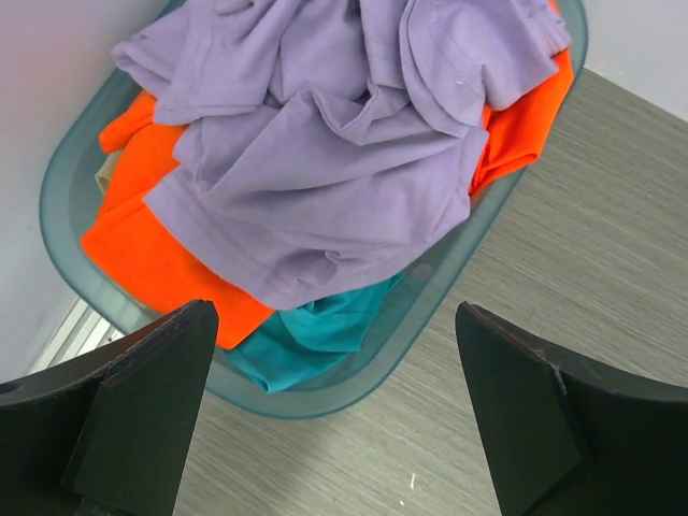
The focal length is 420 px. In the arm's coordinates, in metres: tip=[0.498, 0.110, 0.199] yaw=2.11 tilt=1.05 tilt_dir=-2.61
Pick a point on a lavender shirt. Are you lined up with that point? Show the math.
Lavender shirt: at (323, 162)
Spot straight below the gripper: (335, 322)
Gap right in the picture ≈ -0.006 m
Gap up in the picture ≈ 0.068 m
Picture right, in the arm's axes = (cos(yaw), sin(yaw)) = (cos(2.11), sin(2.11)) = (-0.513, 0.858)
Picture up, in the arm's axes = (-sin(yaw), cos(yaw)) = (-0.858, -0.513)
Move = gap right × picture right + gap up × picture up = -0.006 × (-0.513, 0.858) + 0.068 × (-0.858, -0.513) = (-0.055, -0.040) m
Goal = tip + move = (0.498, 0.110) + (-0.055, -0.040) = (0.443, 0.070) m
Length of the move = √((-0.055)² + (-0.040)²) = 0.068 m
Lined up (within 0.02 m)? 0.068 ≥ 0.02, so no
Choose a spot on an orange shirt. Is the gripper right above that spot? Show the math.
Orange shirt: at (151, 247)
Spot straight below the gripper: (335, 322)
Gap right in the picture ≈ -0.098 m
Gap up in the picture ≈ 0.038 m
Picture right, in the arm's axes = (cos(yaw), sin(yaw)) = (cos(2.11), sin(2.11)) = (-0.513, 0.858)
Picture up, in the arm's axes = (-sin(yaw), cos(yaw)) = (-0.858, -0.513)
Move = gap right × picture right + gap up × picture up = -0.098 × (-0.513, 0.858) + 0.038 × (-0.858, -0.513) = (0.018, -0.104) m
Goal = tip + move = (0.498, 0.110) + (0.018, -0.104) = (0.516, 0.006) m
Length of the move = √(0.018² + (-0.104)²) = 0.106 m
Lined up (within 0.02 m)? 0.106 ≥ 0.02, so no
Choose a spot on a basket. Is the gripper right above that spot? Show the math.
Basket: at (355, 395)
Spot straight below the gripper: (335, 322)
Gap right in the picture ≈ 0.011 m
Gap up in the picture ≈ -0.042 m
Picture right, in the arm's axes = (cos(yaw), sin(yaw)) = (cos(2.11), sin(2.11)) = (-0.513, 0.858)
Picture up, in the arm's axes = (-sin(yaw), cos(yaw)) = (-0.858, -0.513)
Move = gap right × picture right + gap up × picture up = 0.011 × (-0.513, 0.858) + (-0.042) × (-0.858, -0.513) = (0.030, 0.031) m
Goal = tip + move = (0.498, 0.110) + (0.030, 0.031) = (0.528, 0.141) m
Length of the move = √(0.030² + 0.031²) = 0.043 m
Lined up (within 0.02 m)? 0.043 ≥ 0.02, so no
